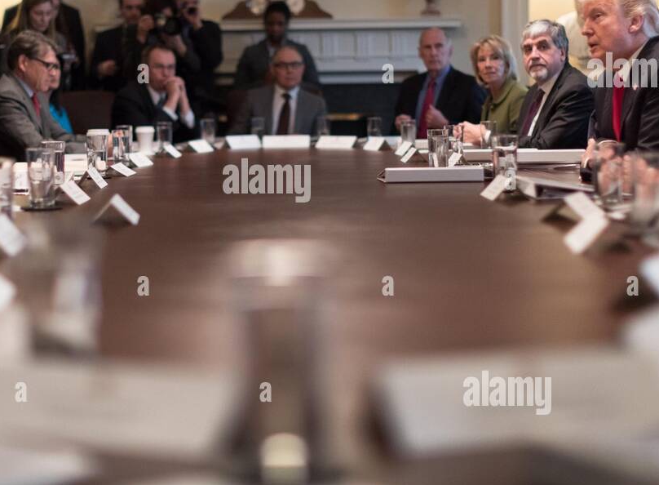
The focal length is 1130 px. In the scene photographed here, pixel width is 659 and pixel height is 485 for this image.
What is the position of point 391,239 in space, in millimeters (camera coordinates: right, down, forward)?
(117, -6, 2178)

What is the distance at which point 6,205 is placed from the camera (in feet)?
7.88

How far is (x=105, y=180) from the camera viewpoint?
3.72 meters

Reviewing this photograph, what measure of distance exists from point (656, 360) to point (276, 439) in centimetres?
48

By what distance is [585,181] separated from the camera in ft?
10.4

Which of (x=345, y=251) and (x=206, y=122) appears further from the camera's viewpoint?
(x=206, y=122)

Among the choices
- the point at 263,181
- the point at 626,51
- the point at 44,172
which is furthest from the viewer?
the point at 626,51

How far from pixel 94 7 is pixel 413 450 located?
9188 millimetres

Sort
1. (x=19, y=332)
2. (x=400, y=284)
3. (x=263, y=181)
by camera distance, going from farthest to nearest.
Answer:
(x=263, y=181) → (x=400, y=284) → (x=19, y=332)

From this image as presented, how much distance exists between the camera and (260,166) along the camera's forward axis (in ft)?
13.6

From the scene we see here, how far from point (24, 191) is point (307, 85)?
5353 mm

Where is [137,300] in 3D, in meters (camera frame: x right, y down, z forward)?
(-0.27, 0.08, 1.60)

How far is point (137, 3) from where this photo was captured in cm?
881

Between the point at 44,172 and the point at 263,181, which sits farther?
the point at 263,181

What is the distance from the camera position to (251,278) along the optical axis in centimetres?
101

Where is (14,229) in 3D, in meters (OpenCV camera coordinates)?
(-0.57, -0.02, 2.03)

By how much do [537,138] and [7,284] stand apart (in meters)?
3.73

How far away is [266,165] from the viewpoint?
14.1 feet

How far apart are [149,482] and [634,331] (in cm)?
67

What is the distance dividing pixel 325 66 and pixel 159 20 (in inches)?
64.6

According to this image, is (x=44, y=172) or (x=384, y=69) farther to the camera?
(x=384, y=69)

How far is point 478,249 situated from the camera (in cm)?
205

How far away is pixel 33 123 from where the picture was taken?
5.28 meters
